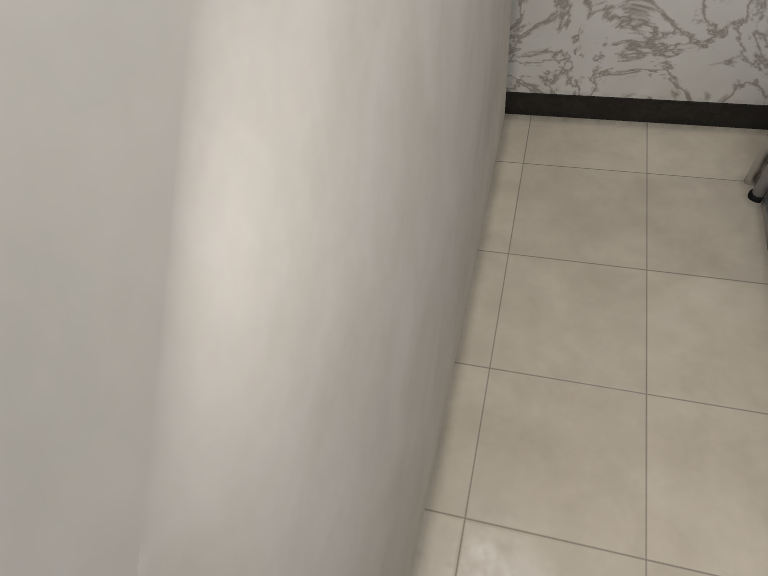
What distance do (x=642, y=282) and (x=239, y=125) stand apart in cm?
198.9

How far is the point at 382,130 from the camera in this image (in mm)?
737

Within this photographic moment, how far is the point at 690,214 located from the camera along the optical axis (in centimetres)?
223.7

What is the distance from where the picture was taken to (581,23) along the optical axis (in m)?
2.266

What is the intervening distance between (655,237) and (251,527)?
208.2 centimetres

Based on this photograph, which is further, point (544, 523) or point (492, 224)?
point (492, 224)

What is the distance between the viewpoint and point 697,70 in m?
2.307

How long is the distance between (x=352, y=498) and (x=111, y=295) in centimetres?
63.5

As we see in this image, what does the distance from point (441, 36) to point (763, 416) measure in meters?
1.544

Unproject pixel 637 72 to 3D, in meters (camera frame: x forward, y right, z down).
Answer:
(2.375, 1.041, -0.885)

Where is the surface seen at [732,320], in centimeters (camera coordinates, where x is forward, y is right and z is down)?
(196.3, 118.3, 11.0)

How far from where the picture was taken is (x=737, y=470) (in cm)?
169.1

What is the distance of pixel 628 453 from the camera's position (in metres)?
1.756

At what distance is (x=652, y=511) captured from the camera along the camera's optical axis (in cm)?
165.6

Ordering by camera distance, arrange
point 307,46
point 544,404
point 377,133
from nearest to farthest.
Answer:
point 307,46, point 377,133, point 544,404

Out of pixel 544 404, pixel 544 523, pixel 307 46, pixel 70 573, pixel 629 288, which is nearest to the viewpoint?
pixel 70 573

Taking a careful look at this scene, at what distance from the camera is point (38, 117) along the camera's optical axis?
0.238 m

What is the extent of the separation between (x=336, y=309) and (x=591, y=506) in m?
1.367

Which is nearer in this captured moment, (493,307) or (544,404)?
(544,404)

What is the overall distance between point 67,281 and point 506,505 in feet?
5.467

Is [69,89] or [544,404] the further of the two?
[544,404]

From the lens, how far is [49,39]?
0.238 meters

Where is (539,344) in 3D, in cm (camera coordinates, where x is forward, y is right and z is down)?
(200.0, 53.8, 19.5)
